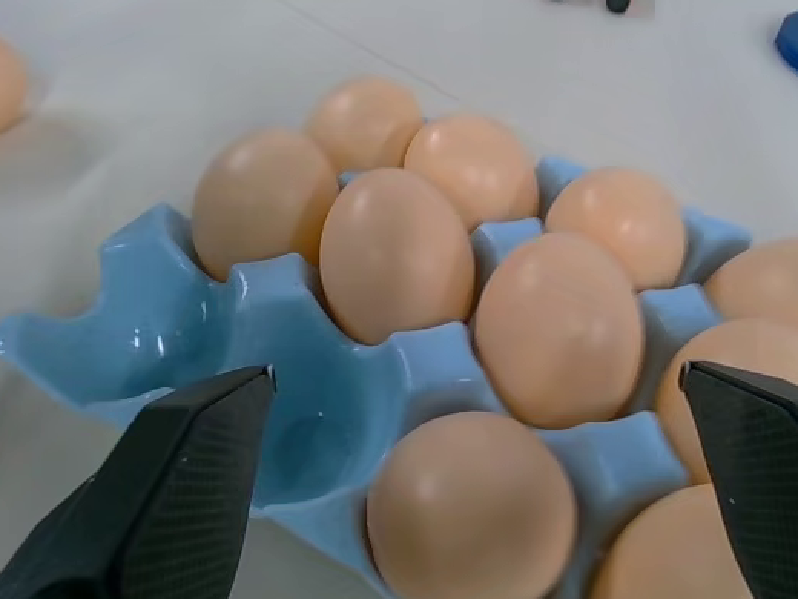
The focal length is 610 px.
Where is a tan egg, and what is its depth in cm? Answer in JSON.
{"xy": [559, 321], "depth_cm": 14.1}
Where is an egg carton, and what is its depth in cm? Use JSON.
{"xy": [163, 326], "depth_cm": 16.0}
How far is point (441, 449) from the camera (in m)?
0.115
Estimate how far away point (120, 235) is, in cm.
16.1
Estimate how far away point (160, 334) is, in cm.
16.0
